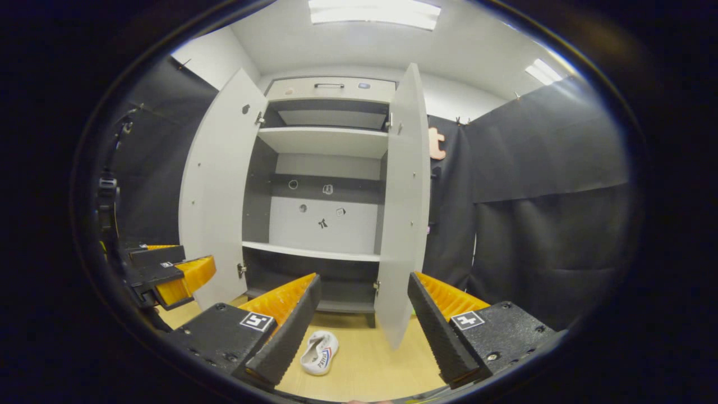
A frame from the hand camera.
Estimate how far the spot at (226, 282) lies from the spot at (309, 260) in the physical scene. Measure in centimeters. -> 42.7cm
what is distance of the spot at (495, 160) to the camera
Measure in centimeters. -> 87.1cm
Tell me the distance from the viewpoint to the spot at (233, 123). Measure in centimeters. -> 37.0cm
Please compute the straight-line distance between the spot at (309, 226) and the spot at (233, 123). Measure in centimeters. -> 58.5cm
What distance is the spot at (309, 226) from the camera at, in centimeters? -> 79.2cm
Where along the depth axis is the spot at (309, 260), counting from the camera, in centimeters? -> 76.7cm
